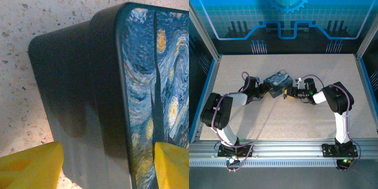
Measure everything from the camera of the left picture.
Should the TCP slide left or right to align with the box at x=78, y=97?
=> left
